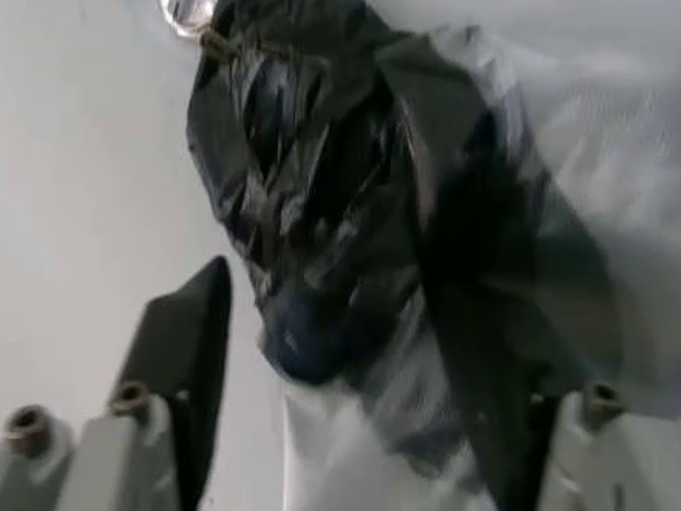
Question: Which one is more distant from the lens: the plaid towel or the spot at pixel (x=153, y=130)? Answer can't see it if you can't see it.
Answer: can't see it

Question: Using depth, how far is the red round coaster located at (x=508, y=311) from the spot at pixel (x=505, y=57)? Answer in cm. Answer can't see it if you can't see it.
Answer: can't see it

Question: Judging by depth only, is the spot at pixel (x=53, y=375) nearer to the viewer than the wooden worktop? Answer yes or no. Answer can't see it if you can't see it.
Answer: can't see it

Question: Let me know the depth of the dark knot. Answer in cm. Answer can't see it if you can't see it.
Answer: About 11.6cm

